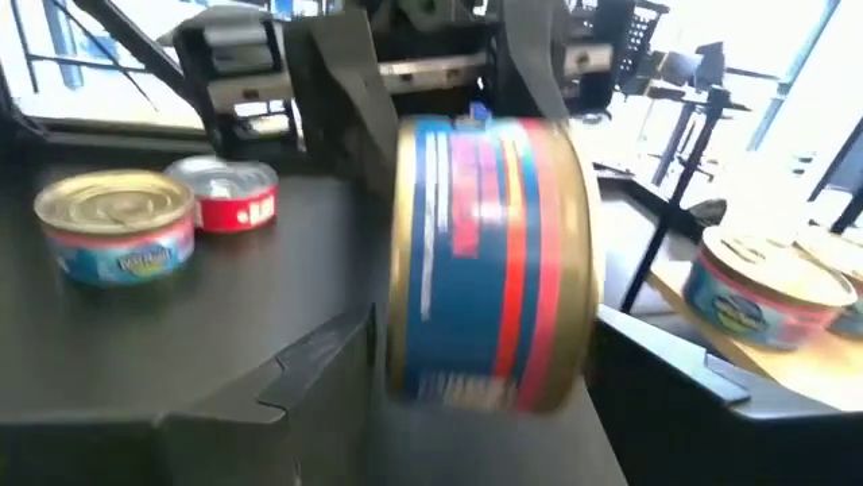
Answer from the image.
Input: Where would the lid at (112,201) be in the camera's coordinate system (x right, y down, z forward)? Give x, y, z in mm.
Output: (-220, -28, 291)
